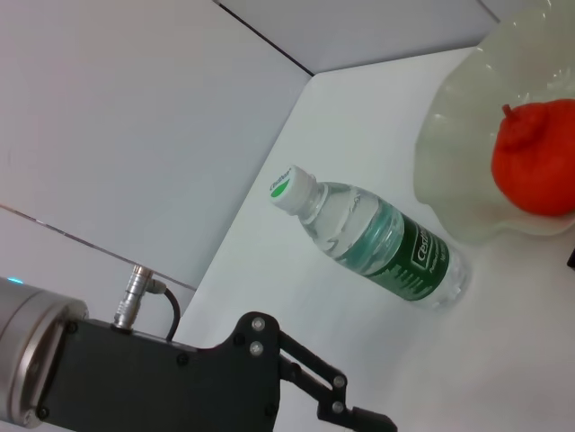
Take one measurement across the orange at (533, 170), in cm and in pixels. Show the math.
Actual span ≈ 7.6 cm
Endpoints: (533, 103), (533, 213)
Span in the image = 213 − 103 = 110 px
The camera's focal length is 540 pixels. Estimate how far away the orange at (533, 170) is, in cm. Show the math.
Distance = focal length × actual span / span in the image = 540 × 7.6 / 110 = 37.3 cm
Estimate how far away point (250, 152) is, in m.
0.878
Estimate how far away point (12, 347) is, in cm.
21.3
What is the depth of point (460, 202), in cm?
44.0
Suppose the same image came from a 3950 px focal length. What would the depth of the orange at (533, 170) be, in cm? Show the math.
Distance = focal length × actual span / span in the image = 3950 × 7.6 / 110 = 272.9 cm
